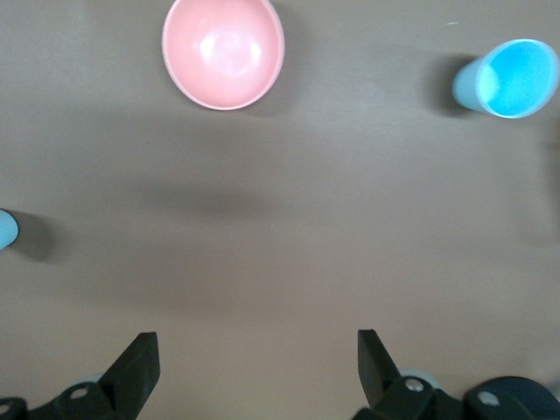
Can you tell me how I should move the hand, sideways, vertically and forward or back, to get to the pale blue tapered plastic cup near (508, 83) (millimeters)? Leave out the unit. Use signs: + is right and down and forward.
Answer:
(+280, -182, +251)
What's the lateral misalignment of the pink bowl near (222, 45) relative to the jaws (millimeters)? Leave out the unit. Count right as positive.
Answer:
-58
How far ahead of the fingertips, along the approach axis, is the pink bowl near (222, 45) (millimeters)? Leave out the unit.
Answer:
271
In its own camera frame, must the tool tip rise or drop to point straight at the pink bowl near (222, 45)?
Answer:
up
